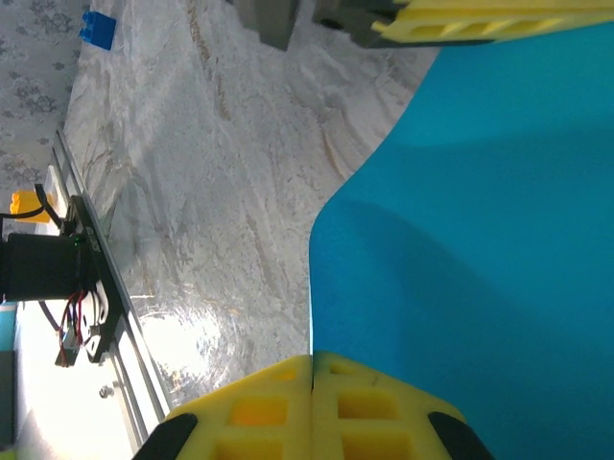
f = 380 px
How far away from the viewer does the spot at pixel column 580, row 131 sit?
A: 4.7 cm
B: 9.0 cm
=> B: 9.0 cm
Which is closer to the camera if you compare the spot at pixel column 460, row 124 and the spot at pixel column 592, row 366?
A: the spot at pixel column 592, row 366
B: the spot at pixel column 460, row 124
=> A: the spot at pixel column 592, row 366
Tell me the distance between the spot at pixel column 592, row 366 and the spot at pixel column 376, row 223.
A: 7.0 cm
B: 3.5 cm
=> A: 7.0 cm
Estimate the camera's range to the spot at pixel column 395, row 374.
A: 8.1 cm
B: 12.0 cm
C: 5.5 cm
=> B: 12.0 cm
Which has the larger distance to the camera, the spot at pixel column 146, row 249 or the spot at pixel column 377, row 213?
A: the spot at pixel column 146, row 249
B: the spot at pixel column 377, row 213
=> A: the spot at pixel column 146, row 249
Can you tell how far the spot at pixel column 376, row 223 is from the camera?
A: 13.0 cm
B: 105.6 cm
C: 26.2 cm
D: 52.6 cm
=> A: 13.0 cm
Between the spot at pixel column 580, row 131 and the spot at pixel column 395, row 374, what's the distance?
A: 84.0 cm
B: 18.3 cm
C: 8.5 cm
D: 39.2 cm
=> C: 8.5 cm
